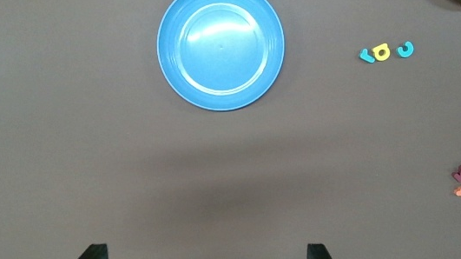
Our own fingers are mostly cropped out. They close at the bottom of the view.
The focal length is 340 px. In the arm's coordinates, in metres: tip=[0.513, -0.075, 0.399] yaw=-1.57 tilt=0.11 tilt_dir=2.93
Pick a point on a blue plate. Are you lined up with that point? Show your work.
Blue plate: at (220, 32)
Where the gripper would land: (229, 113)
Error right in the image ≈ -0.012 m
Error up in the image ≈ 0.131 m
Image right, in the arm's axes = (cos(yaw), sin(yaw)) = (cos(-1.57), sin(-1.57)) = (0.001, -1.000)
Image up, in the arm's axes = (-sin(yaw), cos(yaw)) = (1.000, 0.001)
Move = error right × image right + error up × image up = -0.012 × (0.001, -1.000) + 0.131 × (1.000, 0.001) = (0.131, 0.012) m
New position = tip + move = (0.513, -0.075) + (0.131, 0.012) = (0.644, -0.063) m
Length of the move = √(0.131² + 0.012²) = 0.132 m
Lined up (within 0.02 m)? 0.132 ≥ 0.02, so no
